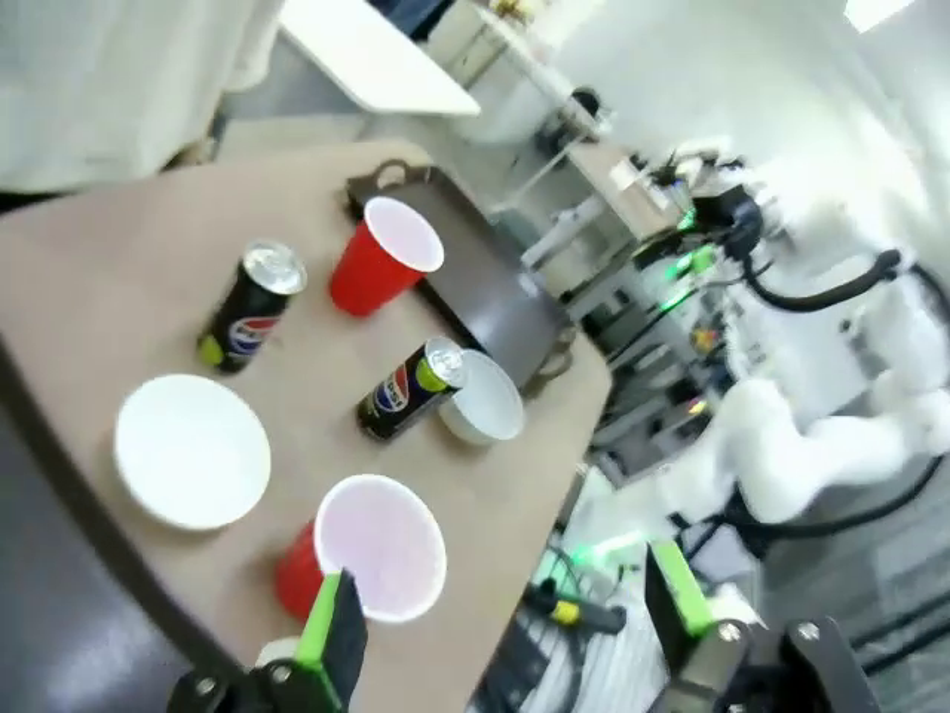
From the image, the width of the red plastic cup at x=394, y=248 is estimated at 8.1 cm.
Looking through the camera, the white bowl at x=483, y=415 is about 60.1 cm away.
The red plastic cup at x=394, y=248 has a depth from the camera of 51.4 cm.
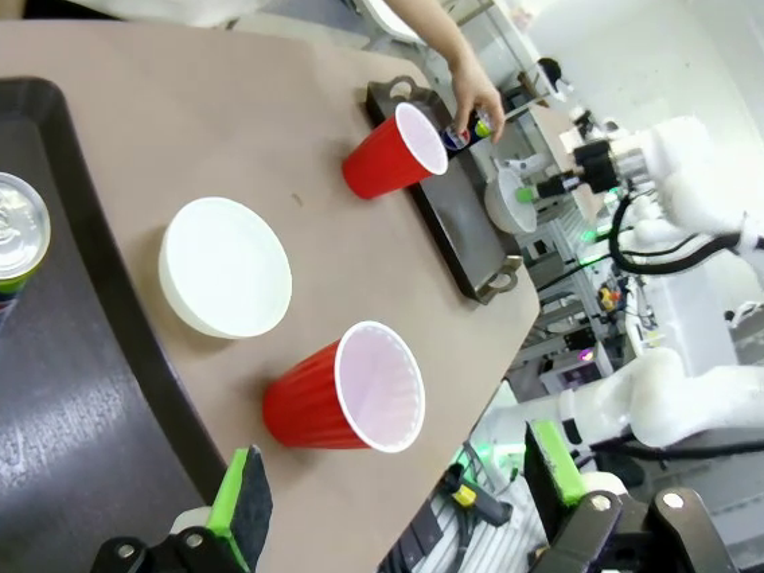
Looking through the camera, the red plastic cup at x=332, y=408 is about 32.2 cm away.
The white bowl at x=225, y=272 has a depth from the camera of 34.8 cm.
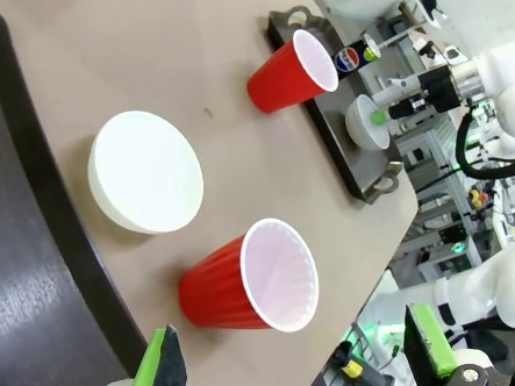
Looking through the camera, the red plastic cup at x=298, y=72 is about 53.8 cm away.
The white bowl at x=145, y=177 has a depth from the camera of 34.8 cm.
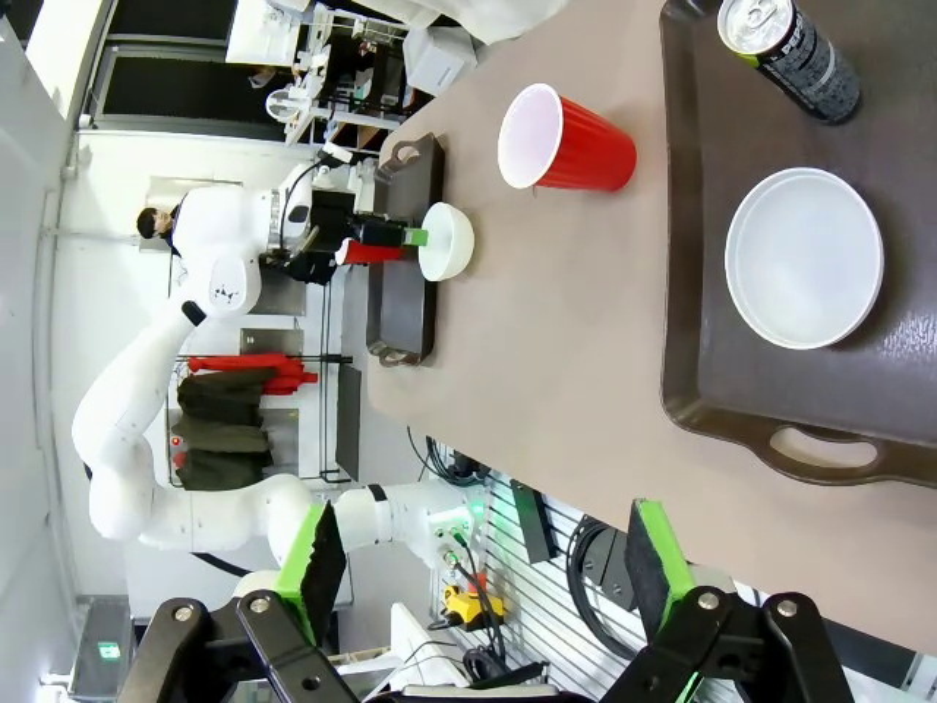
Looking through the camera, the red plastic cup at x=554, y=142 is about 44.2 cm away.
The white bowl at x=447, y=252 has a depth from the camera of 72.1 cm.
